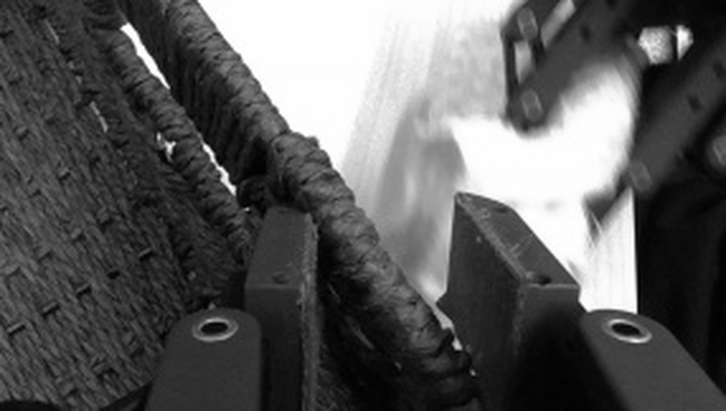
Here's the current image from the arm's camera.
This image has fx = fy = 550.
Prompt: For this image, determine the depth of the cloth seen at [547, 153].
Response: Approx. 14.9 cm

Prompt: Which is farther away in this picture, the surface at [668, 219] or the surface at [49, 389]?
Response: The surface at [668, 219]

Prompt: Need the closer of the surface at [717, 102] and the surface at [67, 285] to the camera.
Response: The surface at [717, 102]

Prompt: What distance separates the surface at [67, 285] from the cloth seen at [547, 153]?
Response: Approx. 16.3 cm

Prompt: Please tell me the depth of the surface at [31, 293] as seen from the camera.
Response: Approx. 18.4 cm

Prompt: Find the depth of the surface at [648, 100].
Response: Approx. 15.6 cm

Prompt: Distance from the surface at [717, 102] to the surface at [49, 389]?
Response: Approx. 21.6 cm

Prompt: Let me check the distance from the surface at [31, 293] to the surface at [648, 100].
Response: Approx. 20.4 cm

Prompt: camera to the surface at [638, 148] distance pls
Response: Approx. 15.1 cm

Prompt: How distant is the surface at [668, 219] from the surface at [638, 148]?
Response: Approx. 23.3 cm

